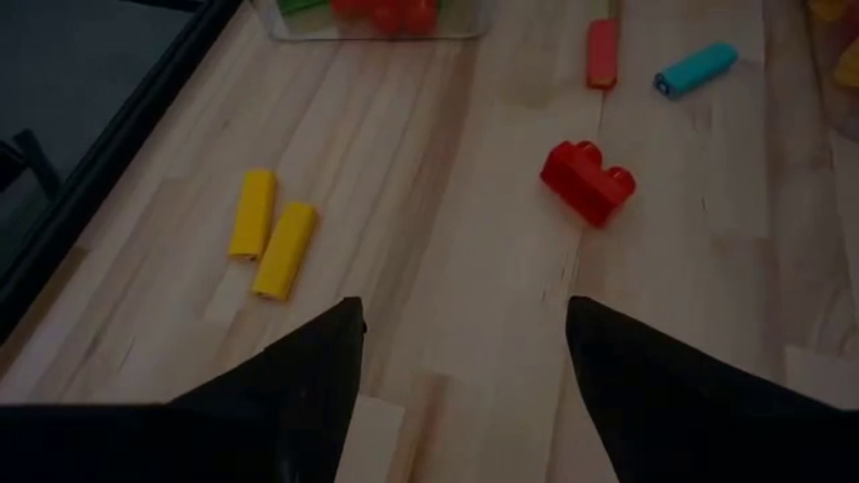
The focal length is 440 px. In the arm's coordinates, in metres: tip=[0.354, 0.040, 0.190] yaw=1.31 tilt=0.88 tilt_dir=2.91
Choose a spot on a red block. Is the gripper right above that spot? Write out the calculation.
Red block: at (595, 188)
Where the gripper would land: (459, 427)
Offset right in the image ≈ 0.099 m
Offset up in the image ≈ 0.152 m
Image right, in the arm's axes = (cos(yaw), sin(yaw)) = (cos(1.31), sin(1.31)) = (0.258, 0.966)
Image up, in the arm's axes = (-sin(yaw), cos(yaw)) = (-0.966, 0.258)
Move = offset right × image right + offset up × image up = 0.099 × (0.258, 0.966) + 0.152 × (-0.966, 0.258) = (-0.121, 0.135) m
Goal = tip + move = (0.354, 0.040) + (-0.121, 0.135) = (0.233, 0.175) m
Length of the move = √((-0.121)² + 0.135²) = 0.181 m
Lined up (within 0.02 m)? 0.181 ≥ 0.02, so no
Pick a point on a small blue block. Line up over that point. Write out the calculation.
Small blue block: at (712, 61)
Where the gripper would land: (459, 427)
Offset right in the image ≈ 0.231 m
Offset up in the image ≈ 0.294 m
Image right, in the arm's axes = (cos(yaw), sin(yaw)) = (cos(1.31), sin(1.31)) = (0.258, 0.966)
Image up, in the arm's axes = (-sin(yaw), cos(yaw)) = (-0.966, 0.258)
Move = offset right × image right + offset up × image up = 0.231 × (0.258, 0.966) + 0.294 × (-0.966, 0.258) = (-0.224, 0.299) m
Goal = tip + move = (0.354, 0.040) + (-0.224, 0.299) = (0.130, 0.339) m
Length of the move = √((-0.224)² + 0.299²) = 0.374 m
Lined up before the move (within 0.02 m)? 0.374 ≥ 0.02, so no
